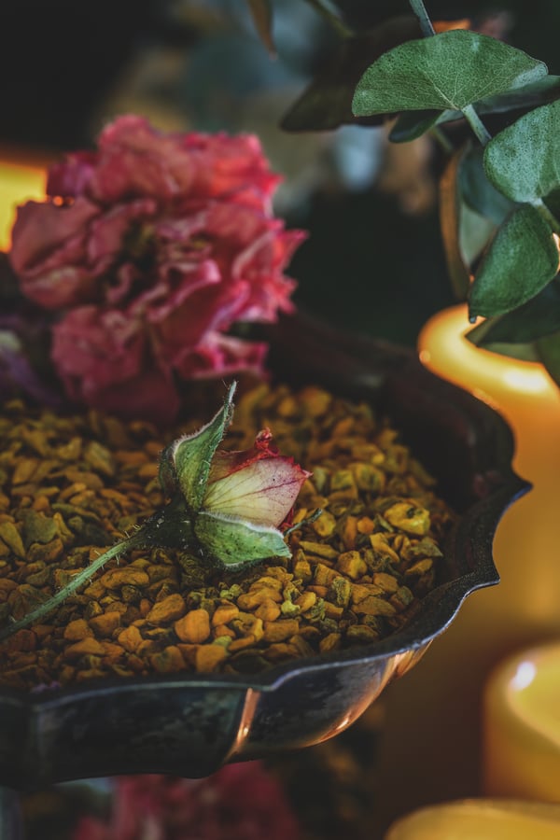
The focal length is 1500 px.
Q: Give your best guess for how wide the ruffled pink carnation at (153,261) is.
A: ~5.5 centimeters.
Q: Measure longest side of the green eucalyptus leaf at (443,74).
A: ~3.1 centimeters.
